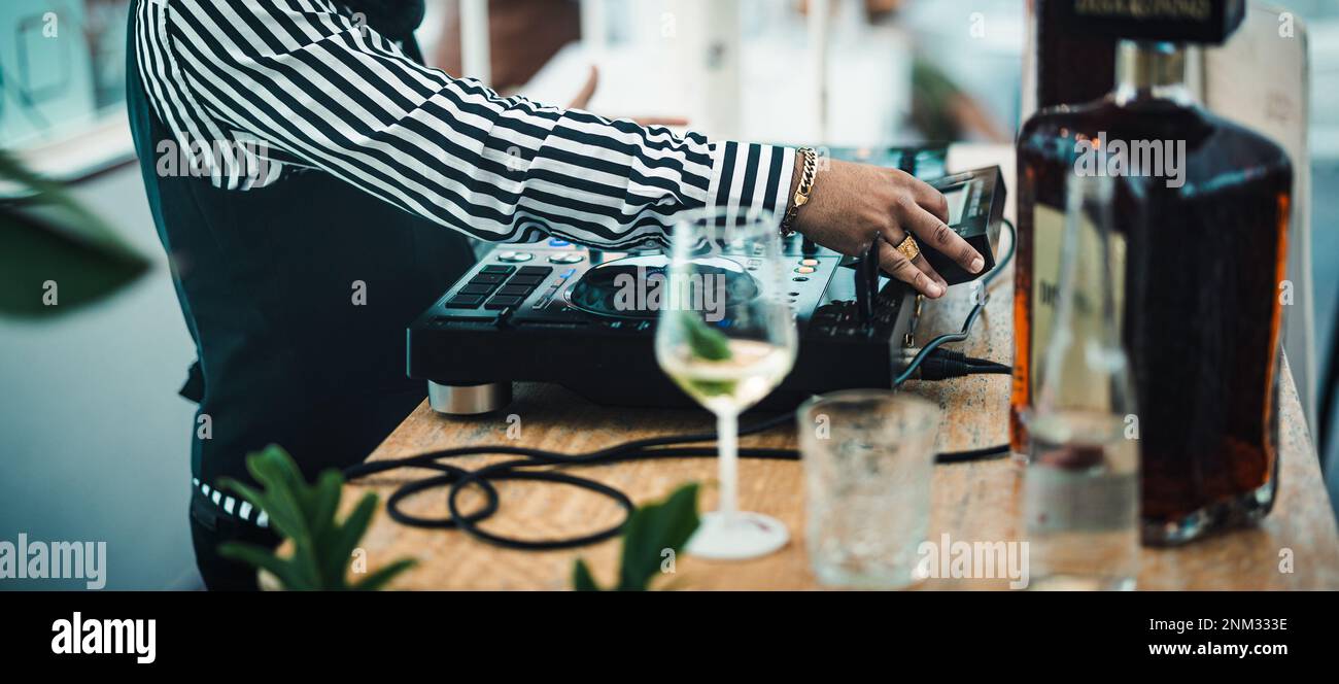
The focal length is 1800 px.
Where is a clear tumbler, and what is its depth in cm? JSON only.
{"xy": [866, 485], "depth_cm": 98.3}
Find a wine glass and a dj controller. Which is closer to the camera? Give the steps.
Wine glass: at (728, 351), depth ≈ 99.7 cm
Dj controller: at (616, 340), depth ≈ 121.8 cm
Depths: 99.7 < 121.8
Closer: wine glass
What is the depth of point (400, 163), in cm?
127.1
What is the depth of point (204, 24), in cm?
127.9
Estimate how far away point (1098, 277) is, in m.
0.973
